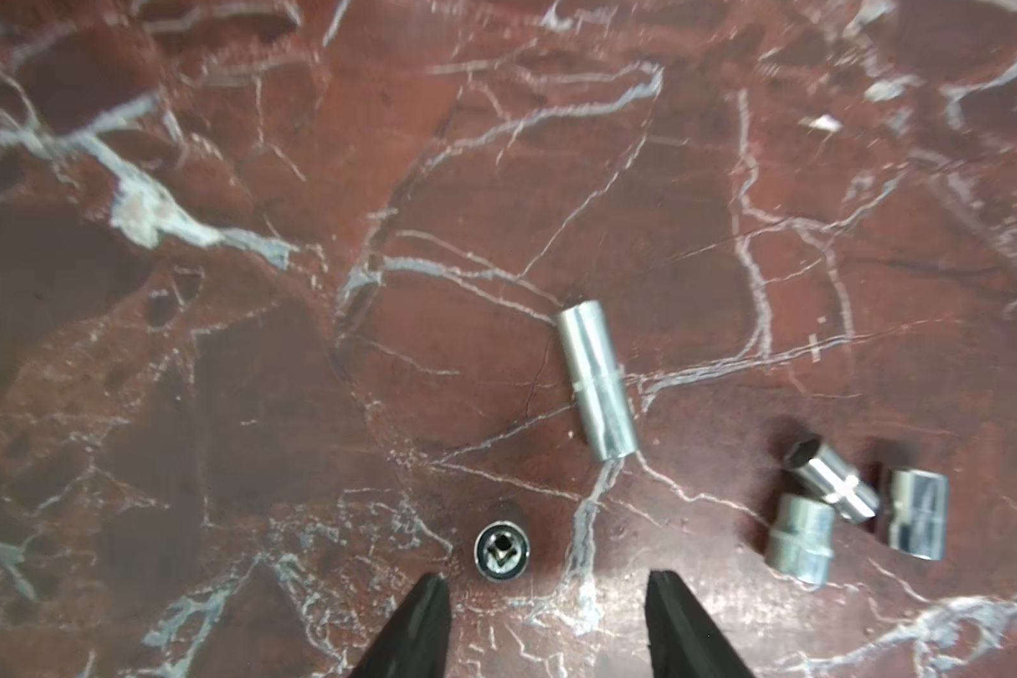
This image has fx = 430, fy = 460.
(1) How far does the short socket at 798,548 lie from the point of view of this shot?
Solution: 14 centimetres.
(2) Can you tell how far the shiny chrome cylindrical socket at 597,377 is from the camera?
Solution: 14 centimetres.
